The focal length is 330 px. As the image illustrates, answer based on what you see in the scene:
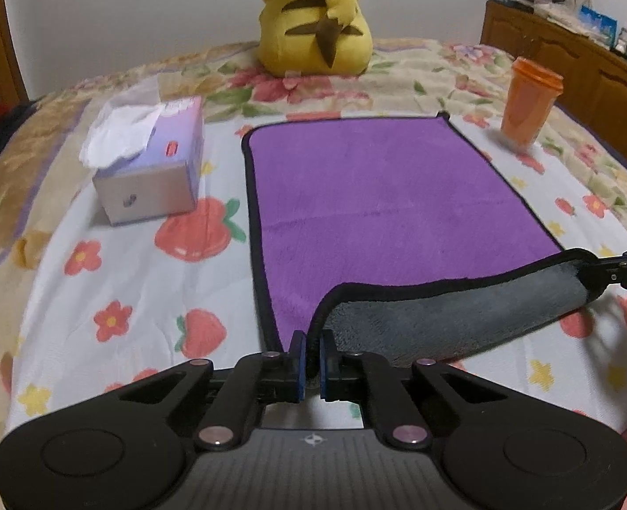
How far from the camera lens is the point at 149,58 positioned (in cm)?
125.6

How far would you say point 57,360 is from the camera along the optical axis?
0.179 m

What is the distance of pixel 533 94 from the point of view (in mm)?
337

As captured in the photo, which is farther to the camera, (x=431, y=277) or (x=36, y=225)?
(x=36, y=225)

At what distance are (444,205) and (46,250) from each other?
0.401 metres

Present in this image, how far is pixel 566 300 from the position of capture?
8.41 inches

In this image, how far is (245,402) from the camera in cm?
7.2

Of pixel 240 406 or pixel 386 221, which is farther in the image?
pixel 386 221

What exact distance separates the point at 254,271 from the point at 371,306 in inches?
3.92

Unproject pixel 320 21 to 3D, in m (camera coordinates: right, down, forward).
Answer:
(0.011, -0.428, 0.493)

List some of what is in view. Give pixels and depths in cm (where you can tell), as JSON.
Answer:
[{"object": "tissue box", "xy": [154, 173], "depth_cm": 25.0}, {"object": "white tissue", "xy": [118, 133], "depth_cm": 26.0}, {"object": "floral bedspread", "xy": [105, 274], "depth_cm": 23.6}, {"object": "yellow plush toy", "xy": [317, 23], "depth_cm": 50.3}, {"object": "wooden cabinet", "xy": [577, 71]}]

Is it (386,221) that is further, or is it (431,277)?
(386,221)

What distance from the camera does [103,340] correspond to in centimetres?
19.7

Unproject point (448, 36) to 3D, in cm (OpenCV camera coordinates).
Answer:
(78.4, -128.0, 148.8)

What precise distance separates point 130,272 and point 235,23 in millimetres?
1526

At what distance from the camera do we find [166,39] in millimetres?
1213

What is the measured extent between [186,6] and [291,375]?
1678 millimetres

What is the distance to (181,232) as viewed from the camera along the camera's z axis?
271 millimetres
